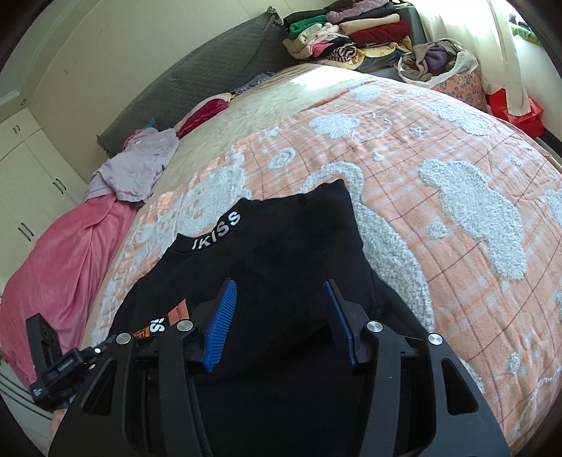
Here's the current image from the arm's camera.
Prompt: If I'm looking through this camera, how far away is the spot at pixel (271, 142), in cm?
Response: 48.1cm

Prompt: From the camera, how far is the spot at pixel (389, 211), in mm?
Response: 210mm

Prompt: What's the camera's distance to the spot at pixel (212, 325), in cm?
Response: 8.0cm

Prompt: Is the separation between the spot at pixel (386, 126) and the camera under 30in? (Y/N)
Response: Y

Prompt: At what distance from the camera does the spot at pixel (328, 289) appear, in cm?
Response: 10.7cm

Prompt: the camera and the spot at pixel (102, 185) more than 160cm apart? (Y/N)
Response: N

